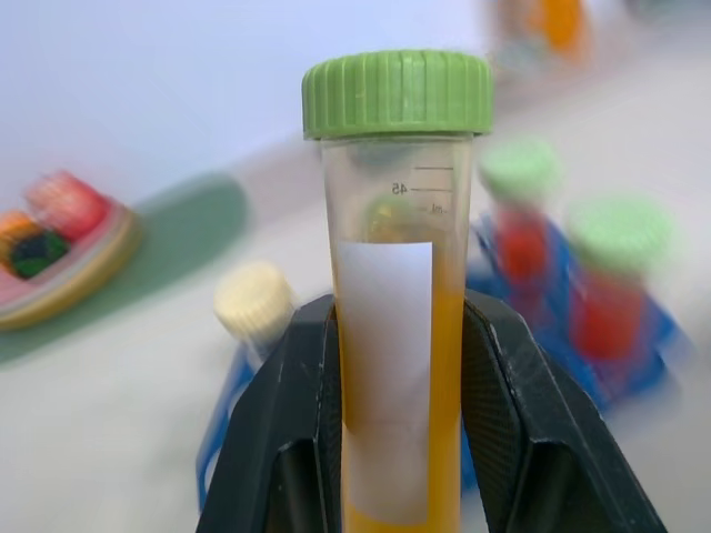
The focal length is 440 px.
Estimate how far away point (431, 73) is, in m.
0.065
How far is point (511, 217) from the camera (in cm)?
21.5
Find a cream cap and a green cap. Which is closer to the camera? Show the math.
Cream cap: pixel (256, 308), depth ≈ 19.2 cm
Green cap: pixel (406, 91), depth ≈ 6.5 cm
Compare the depths: 6.5 < 19.2
Answer: green cap
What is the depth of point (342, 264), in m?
0.080
